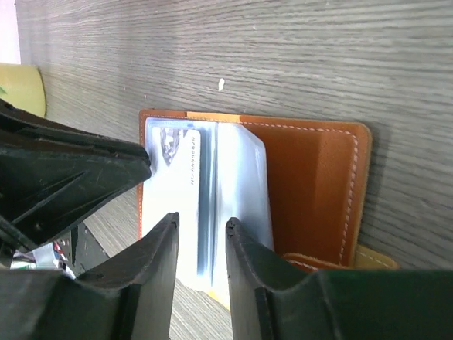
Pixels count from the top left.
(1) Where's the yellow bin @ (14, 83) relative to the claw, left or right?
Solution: Left.
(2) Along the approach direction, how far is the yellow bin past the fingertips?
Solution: About 29.4 cm.
